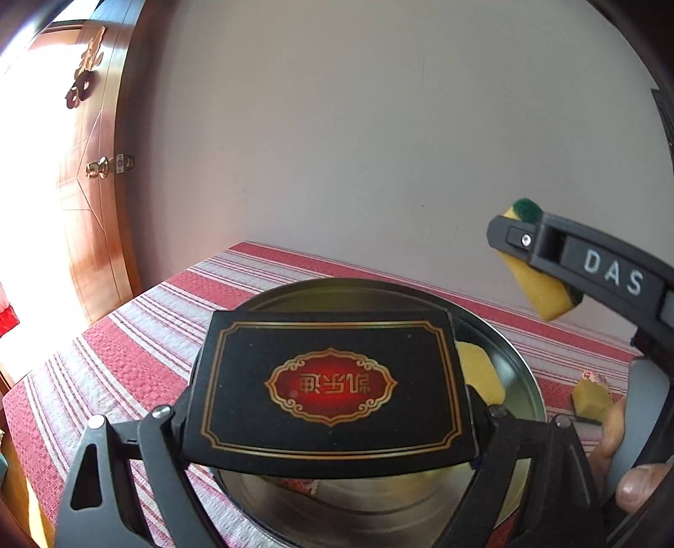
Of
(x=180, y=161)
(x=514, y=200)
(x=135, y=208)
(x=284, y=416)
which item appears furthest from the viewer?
(x=135, y=208)

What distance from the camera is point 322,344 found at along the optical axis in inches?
3.55

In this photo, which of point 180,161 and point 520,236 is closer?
point 520,236

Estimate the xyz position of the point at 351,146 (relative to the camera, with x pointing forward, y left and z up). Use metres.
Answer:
(0.384, -0.036, 0.236)

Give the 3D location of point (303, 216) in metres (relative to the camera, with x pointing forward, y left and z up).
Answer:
(0.470, 0.049, 0.133)

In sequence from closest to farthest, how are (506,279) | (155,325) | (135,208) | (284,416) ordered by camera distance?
(284,416)
(155,325)
(506,279)
(135,208)

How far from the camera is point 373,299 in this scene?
0.885 feet

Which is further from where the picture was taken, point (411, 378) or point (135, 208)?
point (135, 208)

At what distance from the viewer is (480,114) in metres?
0.287

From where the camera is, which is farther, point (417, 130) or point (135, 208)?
point (135, 208)

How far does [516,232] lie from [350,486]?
0.175 metres

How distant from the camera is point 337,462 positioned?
0.062m

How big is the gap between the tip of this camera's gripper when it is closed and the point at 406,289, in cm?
15.9

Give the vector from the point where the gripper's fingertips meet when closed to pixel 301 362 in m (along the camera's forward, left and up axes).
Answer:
(-0.045, 0.009, 0.009)

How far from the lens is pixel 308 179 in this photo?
435 mm

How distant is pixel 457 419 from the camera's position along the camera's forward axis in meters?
0.068

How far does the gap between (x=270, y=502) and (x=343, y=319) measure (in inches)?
5.06

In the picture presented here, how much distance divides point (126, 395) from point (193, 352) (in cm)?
8.6

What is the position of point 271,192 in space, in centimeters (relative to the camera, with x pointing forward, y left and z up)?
(46.9, 11.2, 18.6)

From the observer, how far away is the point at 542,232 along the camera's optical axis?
0.233 ft

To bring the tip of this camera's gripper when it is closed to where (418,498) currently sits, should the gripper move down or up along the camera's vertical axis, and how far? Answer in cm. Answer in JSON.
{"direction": "down", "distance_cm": 10.6}

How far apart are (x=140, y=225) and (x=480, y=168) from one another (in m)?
0.905

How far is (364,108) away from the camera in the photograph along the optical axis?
34.7cm

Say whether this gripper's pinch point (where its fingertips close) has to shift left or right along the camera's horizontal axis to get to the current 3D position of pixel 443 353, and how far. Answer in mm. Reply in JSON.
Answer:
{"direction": "right", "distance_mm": 42}

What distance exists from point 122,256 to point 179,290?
423 mm

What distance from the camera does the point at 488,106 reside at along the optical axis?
0.901ft

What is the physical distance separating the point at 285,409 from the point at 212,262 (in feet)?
1.334
